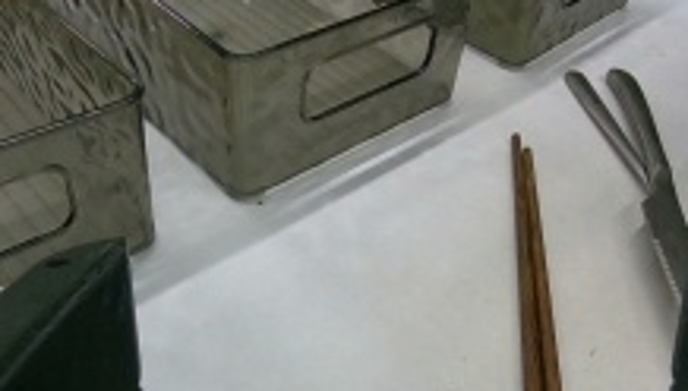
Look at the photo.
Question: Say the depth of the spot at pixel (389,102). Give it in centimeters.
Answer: Roughly 34.7 cm from the viewpoint.

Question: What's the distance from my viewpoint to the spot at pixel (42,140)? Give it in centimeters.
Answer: 22.5 cm from the camera.

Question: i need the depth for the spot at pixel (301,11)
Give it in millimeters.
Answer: About 452 mm.

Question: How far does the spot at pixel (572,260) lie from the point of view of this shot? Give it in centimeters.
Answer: It's 30.8 cm away.

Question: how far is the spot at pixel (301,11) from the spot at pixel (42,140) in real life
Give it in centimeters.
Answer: Roughly 25.9 cm in a straight line.

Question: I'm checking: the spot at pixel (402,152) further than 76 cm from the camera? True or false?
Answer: False

